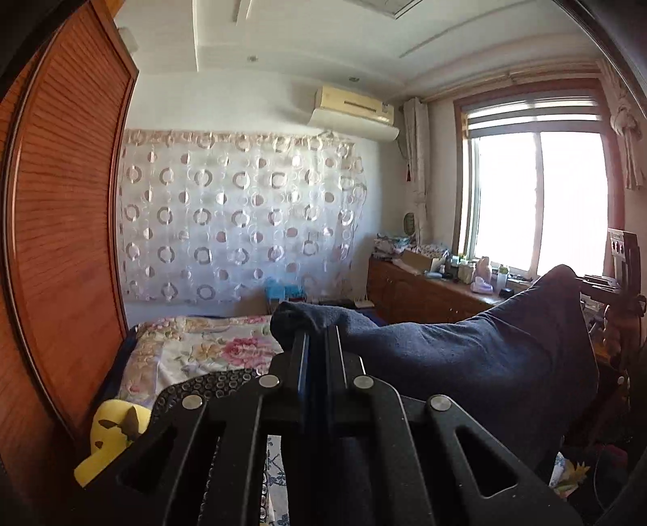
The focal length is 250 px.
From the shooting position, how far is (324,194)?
6.763 ft

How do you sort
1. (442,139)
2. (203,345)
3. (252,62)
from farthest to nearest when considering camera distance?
(442,139)
(252,62)
(203,345)

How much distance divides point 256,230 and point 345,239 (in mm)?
778

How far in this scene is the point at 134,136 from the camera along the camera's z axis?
4.449 ft

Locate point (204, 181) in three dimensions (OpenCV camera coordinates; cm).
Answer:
(-86.8, -70.0, 169.2)

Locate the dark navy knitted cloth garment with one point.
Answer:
(465, 356)

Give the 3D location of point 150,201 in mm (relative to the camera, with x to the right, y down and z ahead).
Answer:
(-1293, -549, 1568)

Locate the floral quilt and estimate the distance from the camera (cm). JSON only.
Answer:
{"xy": [194, 343], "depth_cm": 101.9}

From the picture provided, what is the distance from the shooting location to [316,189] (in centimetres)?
202.9

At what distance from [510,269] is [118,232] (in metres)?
3.05

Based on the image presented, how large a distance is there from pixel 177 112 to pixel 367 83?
5.476 feet

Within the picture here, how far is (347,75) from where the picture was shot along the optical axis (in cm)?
168.7

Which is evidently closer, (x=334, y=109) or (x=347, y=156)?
(x=334, y=109)

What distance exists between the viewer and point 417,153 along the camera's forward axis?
1.95 meters

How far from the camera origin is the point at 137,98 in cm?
126.2

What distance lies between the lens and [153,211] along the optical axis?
159.8 cm

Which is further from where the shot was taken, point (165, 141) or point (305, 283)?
point (305, 283)

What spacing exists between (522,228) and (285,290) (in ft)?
6.40

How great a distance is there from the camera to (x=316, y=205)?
6.751ft
